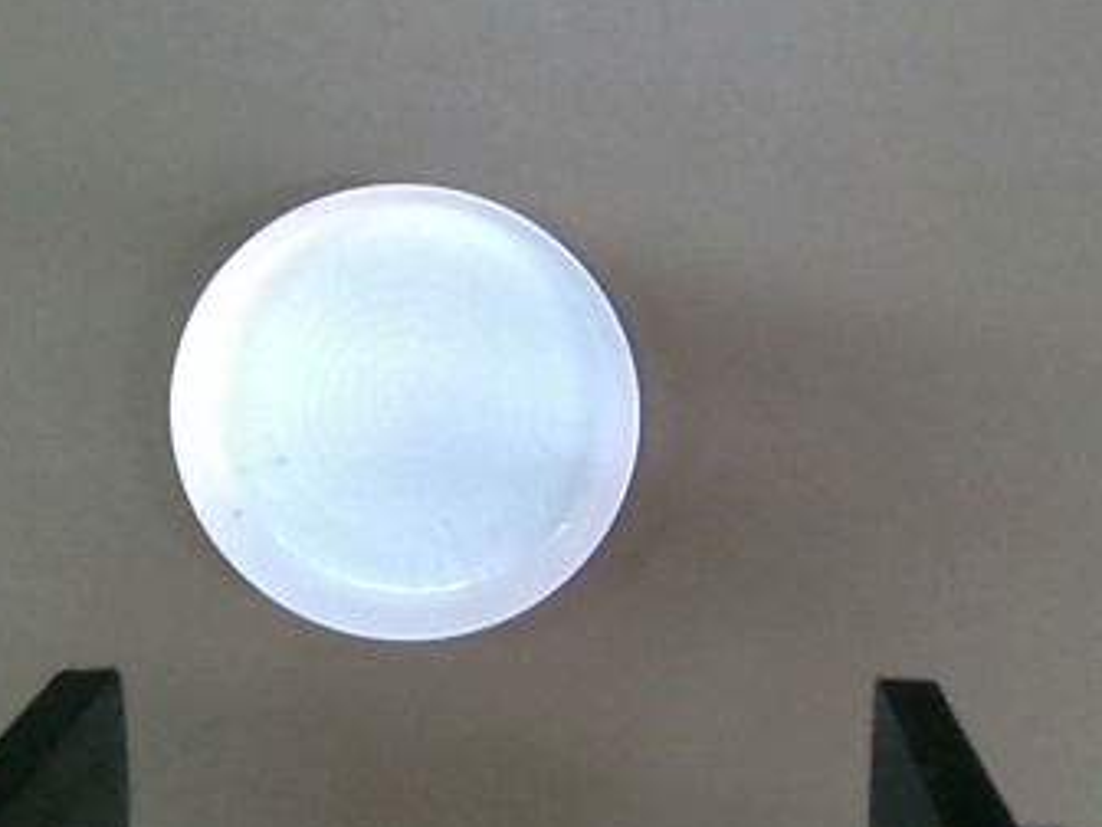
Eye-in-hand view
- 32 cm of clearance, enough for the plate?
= yes
